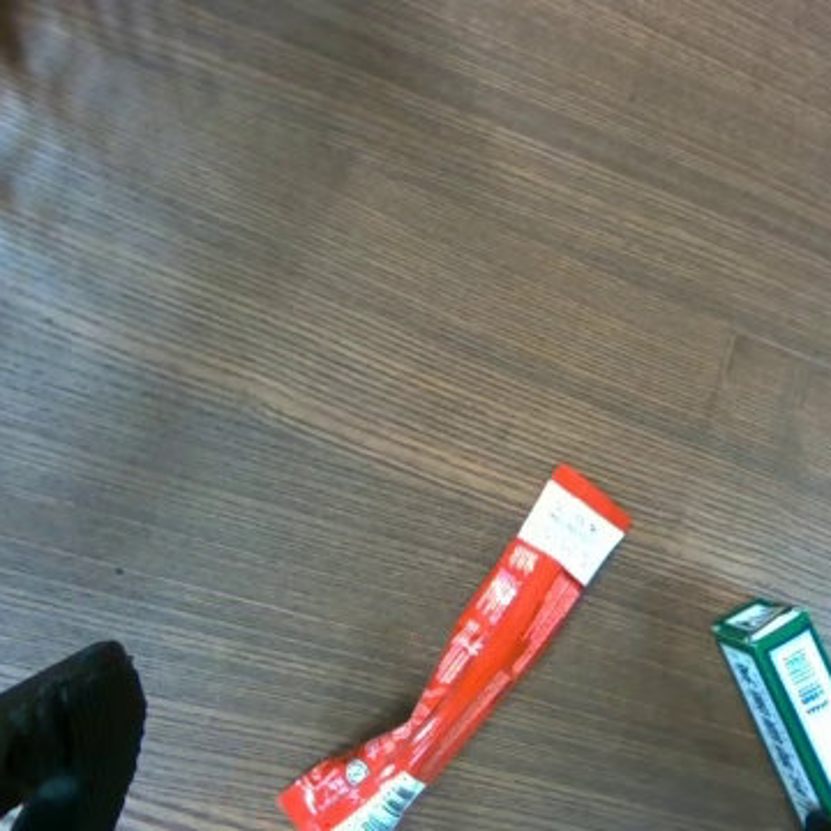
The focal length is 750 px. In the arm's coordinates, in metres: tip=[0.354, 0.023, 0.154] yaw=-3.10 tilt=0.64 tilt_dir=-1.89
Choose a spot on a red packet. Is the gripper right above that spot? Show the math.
Red packet: pixel (358, 788)
Where the gripper would land: (384, 580)
Offset right in the image ≈ -0.007 m
Offset up in the image ≈ -0.065 m
Image right, in the arm's axes = (cos(yaw), sin(yaw)) = (cos(-3.10), sin(-3.10)) = (-0.999, -0.042)
Image up, in the arm's axes = (-sin(yaw), cos(yaw)) = (0.042, -0.999)
Move = offset right × image right + offset up × image up = -0.007 × (-0.999, -0.042) + (-0.065) × (0.042, -0.999) = (0.004, 0.065) m
New position = tip + move = (0.354, 0.023) + (0.004, 0.065) = (0.358, 0.088) m
Length of the move = √(0.004² + 0.065²) = 0.065 m
Lined up (within 0.02 m)? 0.065 ≥ 0.02, so no
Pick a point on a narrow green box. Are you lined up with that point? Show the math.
Narrow green box: pixel (774, 654)
Where the gripper would land: (384, 580)
Offset right in the image ≈ 0.129 m
Offset up in the image ≈ -0.023 m
Image right, in the arm's axes = (cos(yaw), sin(yaw)) = (cos(-3.10), sin(-3.10)) = (-0.999, -0.042)
Image up, in the arm's axes = (-sin(yaw), cos(yaw)) = (0.042, -0.999)
Move = offset right × image right + offset up × image up = 0.129 × (-0.999, -0.042) + (-0.023) × (0.042, -0.999) = (-0.130, 0.018) m
New position = tip + move = (0.354, 0.023) + (-0.130, 0.018) = (0.224, 0.041) m
Length of the move = √((-0.130)² + 0.018²) = 0.131 m
Lined up (within 0.02 m)? 0.131 ≥ 0.02, so no
